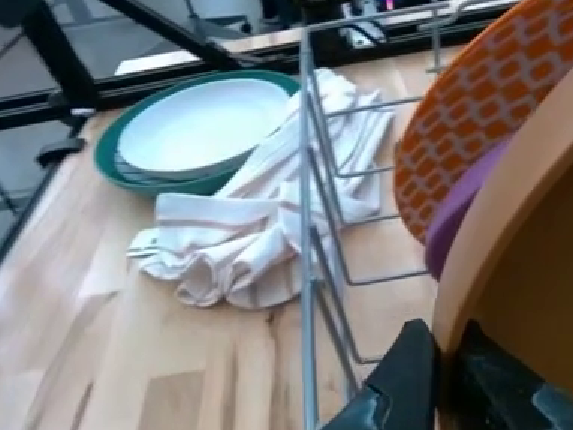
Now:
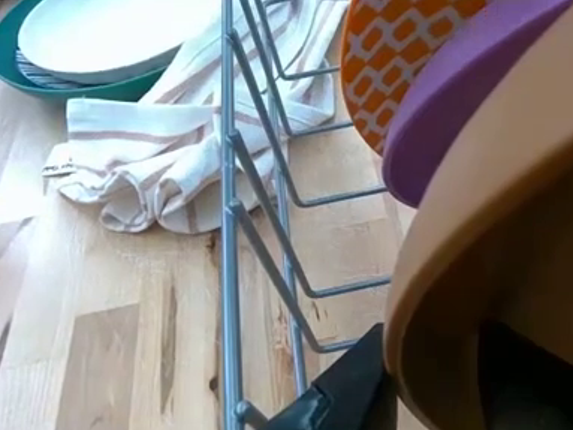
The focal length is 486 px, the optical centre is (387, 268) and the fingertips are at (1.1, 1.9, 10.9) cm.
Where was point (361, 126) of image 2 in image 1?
[406, 218]
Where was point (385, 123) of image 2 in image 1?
[426, 217]
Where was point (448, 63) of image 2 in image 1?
[479, 175]
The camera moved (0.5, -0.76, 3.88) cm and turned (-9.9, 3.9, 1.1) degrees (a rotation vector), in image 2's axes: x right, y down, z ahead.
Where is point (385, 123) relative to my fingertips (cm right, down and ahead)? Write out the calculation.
Match in image 1: (426, 217)
Lens distortion: small
With the camera's turn undone = (426, 217) rotated by (9.9, -3.9, -1.1) degrees = (392, 129)
Disparity in x = 392 - 385 = 7 px, too small to triangulate
Estimated depth ~ 22.2 cm
Right of the camera = (x - centre x) * depth / focal length = (385 - 387) * 22.2 / 486 = -0.1 cm
Down from the camera = (y - centre y) * depth / focal length = (123 - 268) * 22.2 / 486 = -6.6 cm
From the fingertips = (right, down, depth) - fingertips = (-0.1, -6.6, 22.2) - (1.1, 1.9, 10.9) = (-1.2, -8.5, 11.3) cm
Between the fingers? no
